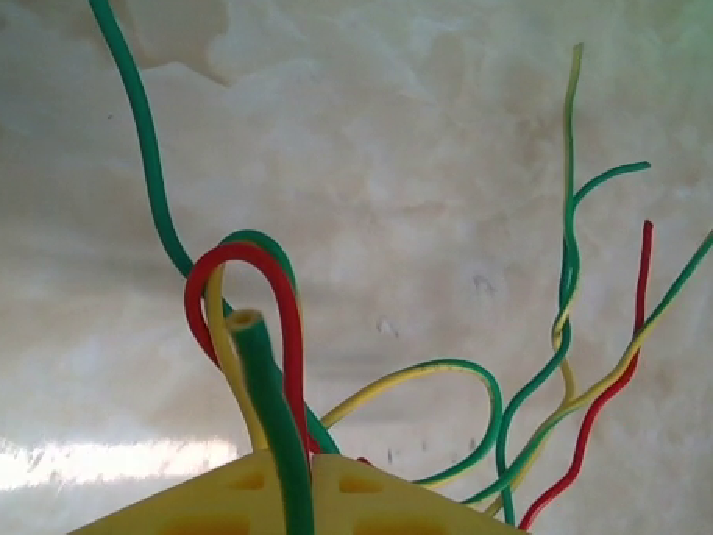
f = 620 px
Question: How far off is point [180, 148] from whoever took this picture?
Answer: Estimated at 17.2 cm.

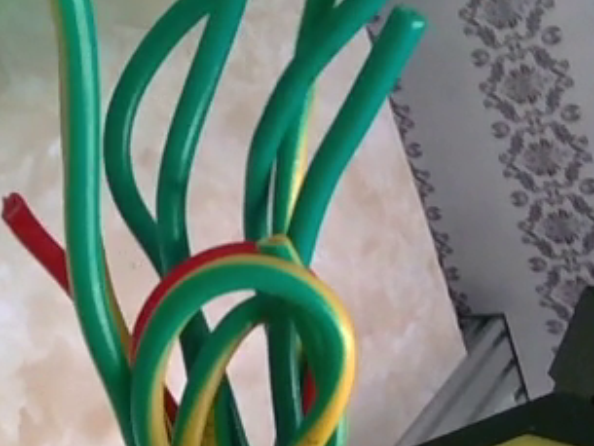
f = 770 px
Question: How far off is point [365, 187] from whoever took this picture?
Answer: Estimated at 55.3 cm.

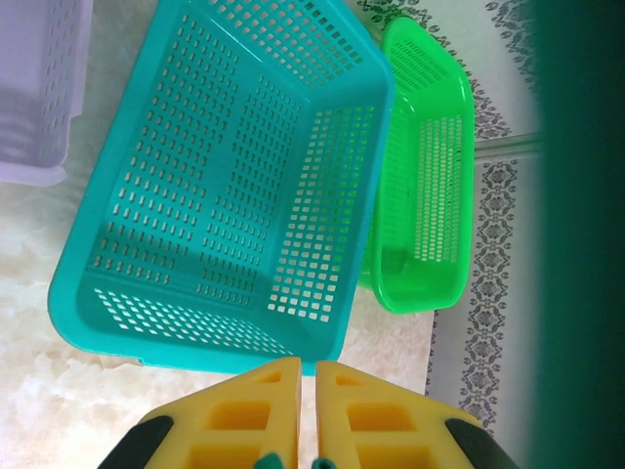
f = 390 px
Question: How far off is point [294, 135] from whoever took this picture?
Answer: Estimated at 46.9 cm.

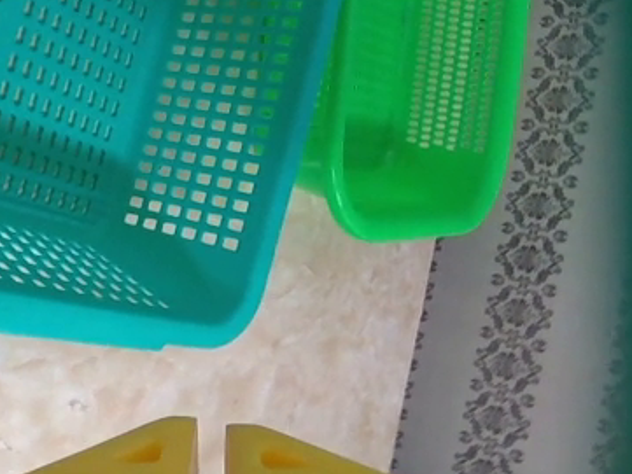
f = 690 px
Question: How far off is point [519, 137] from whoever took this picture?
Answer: Estimated at 82.0 cm.

